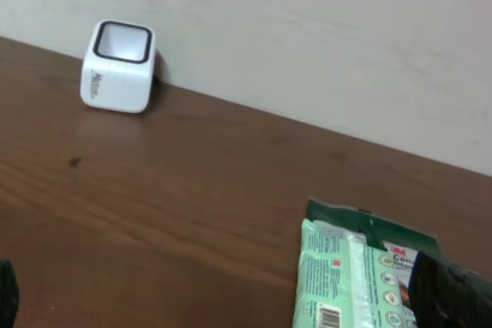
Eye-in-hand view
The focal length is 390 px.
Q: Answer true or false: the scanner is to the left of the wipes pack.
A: True.
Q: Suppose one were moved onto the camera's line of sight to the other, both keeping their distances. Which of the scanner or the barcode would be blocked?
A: The scanner.
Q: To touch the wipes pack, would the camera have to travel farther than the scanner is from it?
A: No.
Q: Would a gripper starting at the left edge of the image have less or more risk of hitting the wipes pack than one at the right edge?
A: Less.
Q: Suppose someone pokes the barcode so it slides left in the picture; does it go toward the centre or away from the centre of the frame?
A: Toward the centre.
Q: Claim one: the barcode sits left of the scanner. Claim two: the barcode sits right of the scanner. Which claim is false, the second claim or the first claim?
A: The first claim.
